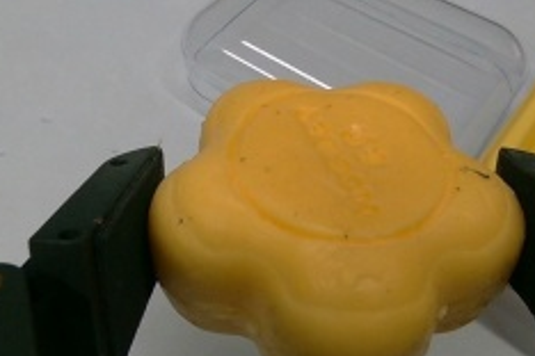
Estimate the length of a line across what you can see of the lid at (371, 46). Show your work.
Physical size ~ 15.6 cm
Opposite edges: (193, 19), (523, 69)
Apparent size = sqrt((523 - 193)**2 + (69 - 19)**2) = 334 px
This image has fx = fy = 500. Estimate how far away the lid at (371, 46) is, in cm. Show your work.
Depth = focal length * physical size / apparent size = 500 * 15.6 / 334 = 23.4 cm
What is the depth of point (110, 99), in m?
0.22
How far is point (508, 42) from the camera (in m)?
0.23
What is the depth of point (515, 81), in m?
0.22
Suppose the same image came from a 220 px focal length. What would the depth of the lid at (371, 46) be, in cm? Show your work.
Depth = focal length * physical size / apparent size = 220 * 15.6 / 334 = 10.3 cm
